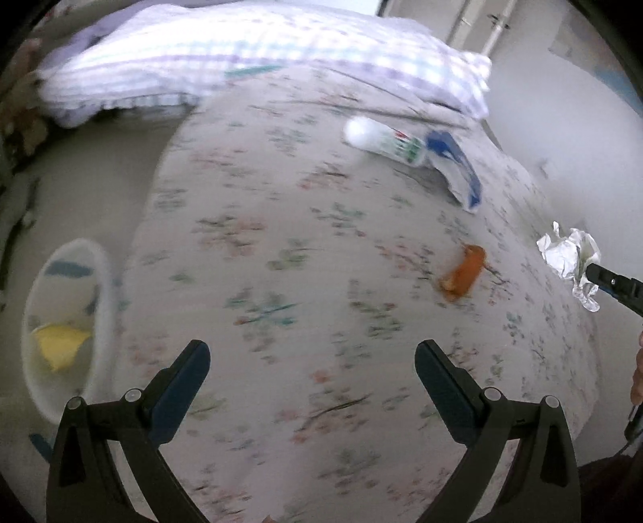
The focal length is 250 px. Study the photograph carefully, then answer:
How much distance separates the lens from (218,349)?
15.2cm

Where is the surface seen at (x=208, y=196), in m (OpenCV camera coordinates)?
(-0.096, -0.067, 0.201)

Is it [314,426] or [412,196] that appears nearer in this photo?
[314,426]

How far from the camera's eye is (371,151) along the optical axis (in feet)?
0.80

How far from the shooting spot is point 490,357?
184 millimetres

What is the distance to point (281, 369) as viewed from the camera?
154 millimetres

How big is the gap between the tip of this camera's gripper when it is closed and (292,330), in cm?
3.9

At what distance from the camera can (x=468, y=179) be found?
24.5 centimetres

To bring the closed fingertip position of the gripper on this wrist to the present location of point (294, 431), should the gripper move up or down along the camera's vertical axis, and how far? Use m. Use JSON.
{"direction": "down", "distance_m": 0.070}

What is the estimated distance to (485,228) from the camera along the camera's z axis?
255 mm

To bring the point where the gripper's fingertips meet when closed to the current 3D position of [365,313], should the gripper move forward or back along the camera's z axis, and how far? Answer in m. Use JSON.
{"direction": "forward", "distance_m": 0.050}

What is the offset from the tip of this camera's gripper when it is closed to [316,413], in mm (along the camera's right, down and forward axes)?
(1, 59, 14)

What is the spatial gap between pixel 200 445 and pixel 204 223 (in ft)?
0.56

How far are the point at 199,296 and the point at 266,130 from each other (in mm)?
205

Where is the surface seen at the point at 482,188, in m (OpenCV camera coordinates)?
(0.252, -0.126, 0.294)

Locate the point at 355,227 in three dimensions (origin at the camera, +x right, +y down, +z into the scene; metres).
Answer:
(0.036, -0.039, 0.213)

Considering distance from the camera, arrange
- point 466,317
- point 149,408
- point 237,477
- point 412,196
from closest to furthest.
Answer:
point 149,408
point 237,477
point 466,317
point 412,196

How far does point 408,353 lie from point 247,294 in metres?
0.13

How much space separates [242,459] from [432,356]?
13.4 centimetres

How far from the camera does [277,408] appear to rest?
14.2cm

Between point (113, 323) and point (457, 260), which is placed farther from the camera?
point (457, 260)

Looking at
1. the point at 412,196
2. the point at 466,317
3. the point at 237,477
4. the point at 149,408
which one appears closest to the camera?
the point at 149,408

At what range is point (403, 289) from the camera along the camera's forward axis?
0.20 m

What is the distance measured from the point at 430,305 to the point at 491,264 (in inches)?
4.64

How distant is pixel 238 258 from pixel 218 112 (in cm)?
22.4

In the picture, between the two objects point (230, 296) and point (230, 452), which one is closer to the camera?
point (230, 452)

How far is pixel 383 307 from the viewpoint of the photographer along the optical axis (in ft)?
0.61
